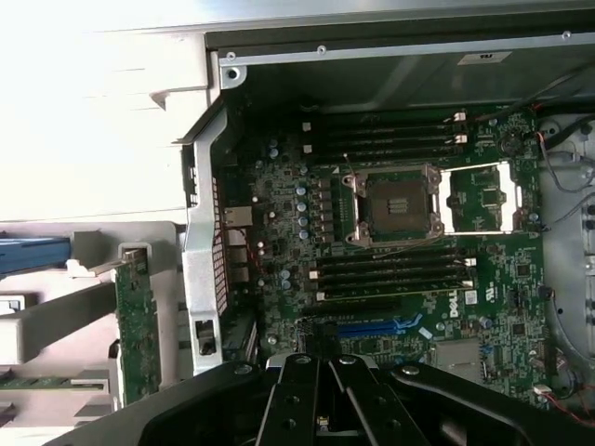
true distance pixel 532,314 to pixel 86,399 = 45.5cm.
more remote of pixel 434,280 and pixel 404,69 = Pixel 434,280.
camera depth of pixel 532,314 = 35.8cm.
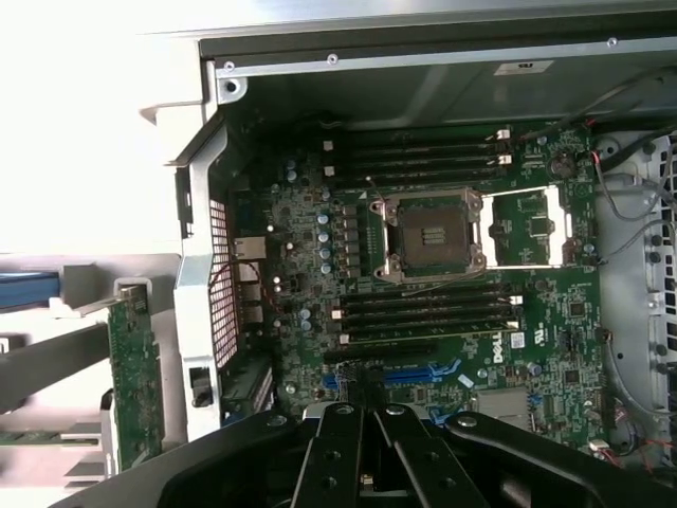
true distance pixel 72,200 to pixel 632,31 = 42.1cm.
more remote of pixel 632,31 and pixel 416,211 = Pixel 416,211.
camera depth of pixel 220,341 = 27.2cm.
